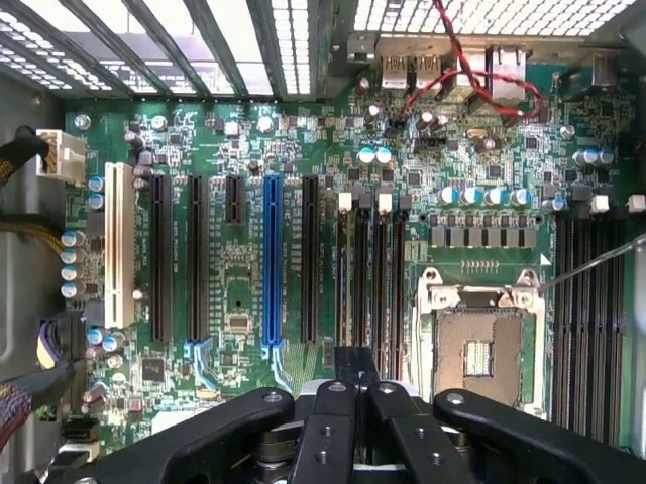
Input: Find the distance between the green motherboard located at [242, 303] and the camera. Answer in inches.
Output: Approximately 8.7 inches.
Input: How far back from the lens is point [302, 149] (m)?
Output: Approximately 0.221 metres.
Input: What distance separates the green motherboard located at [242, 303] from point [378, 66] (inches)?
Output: Approximately 5.8 inches.
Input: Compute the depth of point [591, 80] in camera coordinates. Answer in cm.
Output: Approximately 20.1 centimetres.
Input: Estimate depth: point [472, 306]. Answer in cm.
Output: Approximately 22.3 centimetres.
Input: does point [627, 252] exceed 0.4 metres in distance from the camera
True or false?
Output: False.
